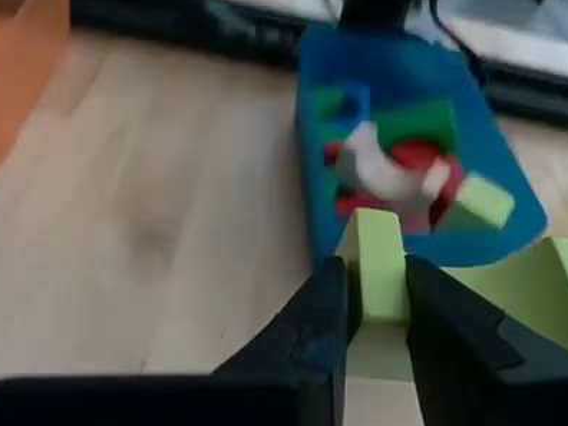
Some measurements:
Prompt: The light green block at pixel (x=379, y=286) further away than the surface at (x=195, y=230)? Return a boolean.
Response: false

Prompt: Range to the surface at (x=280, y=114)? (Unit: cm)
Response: 36.8 cm

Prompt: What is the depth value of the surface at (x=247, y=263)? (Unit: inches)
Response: 10.9 in

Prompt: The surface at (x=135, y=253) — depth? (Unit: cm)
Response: 27.0 cm

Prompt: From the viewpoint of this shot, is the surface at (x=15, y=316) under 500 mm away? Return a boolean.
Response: true

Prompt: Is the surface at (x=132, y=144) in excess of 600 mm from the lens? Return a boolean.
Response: false

